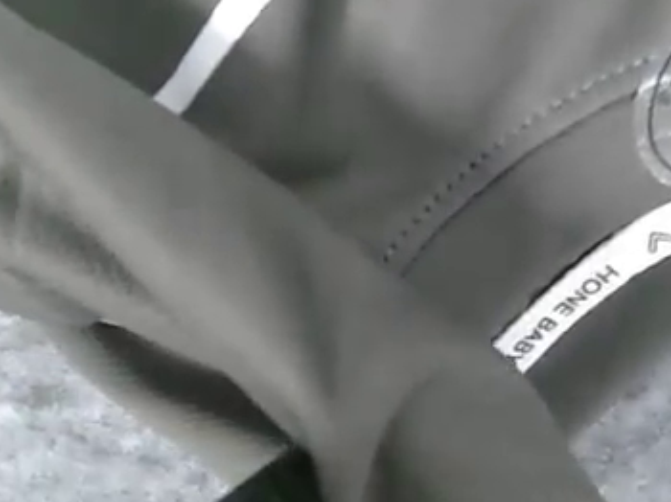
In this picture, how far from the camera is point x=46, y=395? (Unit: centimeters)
17.3
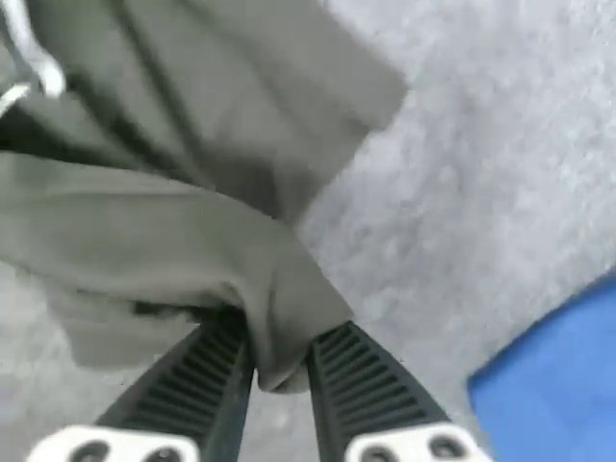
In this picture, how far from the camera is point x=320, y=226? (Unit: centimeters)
21.6
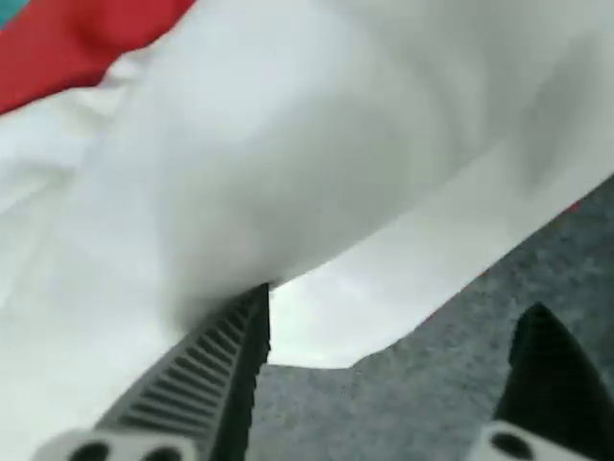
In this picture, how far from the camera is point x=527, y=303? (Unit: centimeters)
17.9
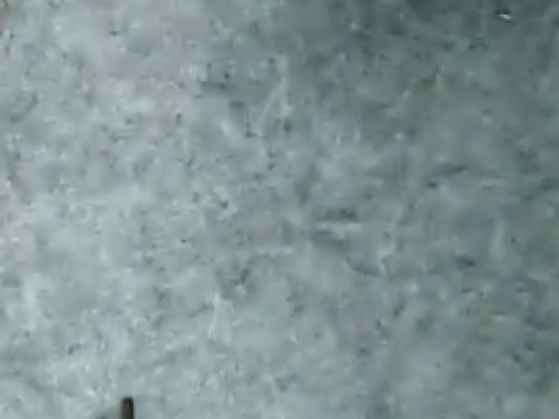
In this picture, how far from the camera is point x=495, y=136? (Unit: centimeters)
21.1
